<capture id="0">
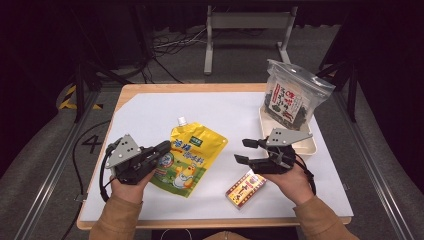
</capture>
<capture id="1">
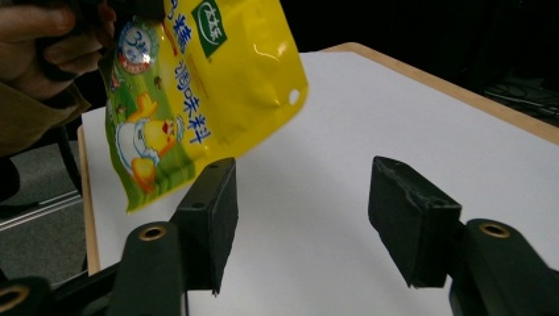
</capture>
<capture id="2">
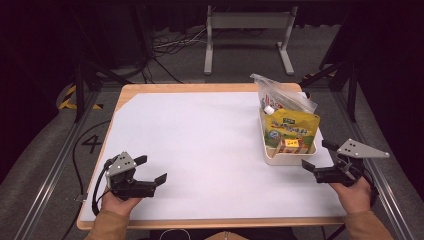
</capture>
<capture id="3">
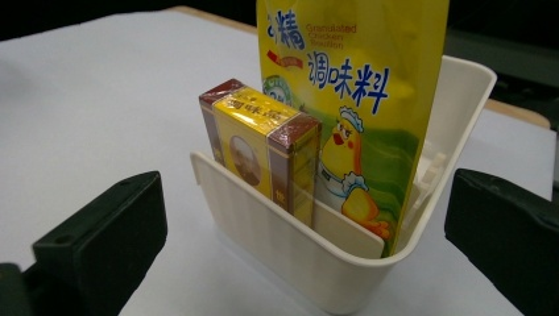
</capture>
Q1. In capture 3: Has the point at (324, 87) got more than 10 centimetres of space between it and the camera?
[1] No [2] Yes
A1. 2

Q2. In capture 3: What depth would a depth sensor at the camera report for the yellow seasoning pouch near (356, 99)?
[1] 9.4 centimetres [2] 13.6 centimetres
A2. 2

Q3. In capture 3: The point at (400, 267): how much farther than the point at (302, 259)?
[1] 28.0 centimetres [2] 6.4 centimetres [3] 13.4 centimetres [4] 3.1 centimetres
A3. 2

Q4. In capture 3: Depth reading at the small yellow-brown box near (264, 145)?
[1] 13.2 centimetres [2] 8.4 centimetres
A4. 1

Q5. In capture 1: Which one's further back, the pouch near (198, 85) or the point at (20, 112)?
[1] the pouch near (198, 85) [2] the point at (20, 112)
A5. 2

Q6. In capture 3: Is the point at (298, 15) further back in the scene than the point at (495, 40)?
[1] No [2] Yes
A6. 1

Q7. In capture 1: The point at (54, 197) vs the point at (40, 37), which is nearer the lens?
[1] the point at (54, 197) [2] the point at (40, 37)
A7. 2

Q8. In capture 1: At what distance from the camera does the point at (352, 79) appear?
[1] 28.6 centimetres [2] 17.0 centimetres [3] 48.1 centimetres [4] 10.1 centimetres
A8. 3

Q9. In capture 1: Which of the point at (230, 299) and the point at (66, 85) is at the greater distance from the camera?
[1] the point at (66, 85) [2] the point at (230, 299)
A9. 1

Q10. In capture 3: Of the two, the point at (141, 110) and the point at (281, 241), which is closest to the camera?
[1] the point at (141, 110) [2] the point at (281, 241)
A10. 2

